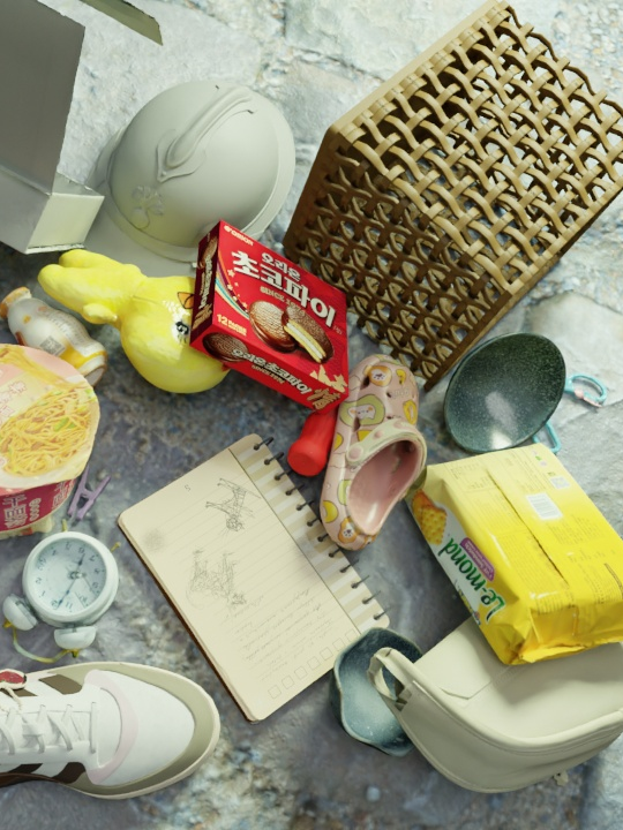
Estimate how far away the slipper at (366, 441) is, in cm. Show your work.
Opposite edges: (391, 357), (350, 550)
True span parallel to the image plane ≈ 18.5 cm
Span in pixels = sqrt((391 - 350)^2 + (550 - 357)^2) = 197 px
Focal length ≈ 1060 px
Distance = focal length * true span / span in pixels = 1060 * 18.5 / 197 = 99.5 cm
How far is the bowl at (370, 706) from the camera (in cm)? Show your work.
Opposite edges: (379, 627), (380, 751)
True span parallel to the image plane ≈ 10.9 cm
Span in pixels = sqrt((380 - 379)^2 + (751 - 627)^2) = 124 px
Distance = focal length * true span / span in pixels = 1060 * 10.9 / 124 = 93.2 cm
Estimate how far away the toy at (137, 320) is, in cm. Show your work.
Opposite edges: (67, 251), (218, 384)
True span parallel to the image plane ≈ 18.7 cm
Span in pixels = sqrt((218 - 67)^2 + (384 - 251)^2) = 201 px
Distance = focal length * true span / span in pixels = 1060 * 18.7 / 201 = 98.6 cm
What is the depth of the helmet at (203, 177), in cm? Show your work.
Opposite edges: (90, 179), (292, 179)
True span parallel to the image plane ≈ 19.9 cm
Span in pixels = 292 - 90 = 202 px
Distance = focal length * true span / span in pixels = 1060 * 19.9 / 202 = 104.4 cm
